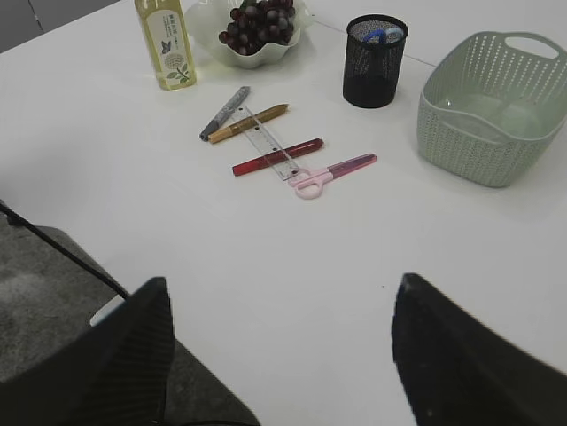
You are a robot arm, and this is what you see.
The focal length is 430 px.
Question: Distance the end effector must still advance to draw even with the scissors seen at [307, 182] in m? Just the number.
Answer: 0.401

Question: left or right of the gripper, the scissors seen at [307, 182]?
Answer: right

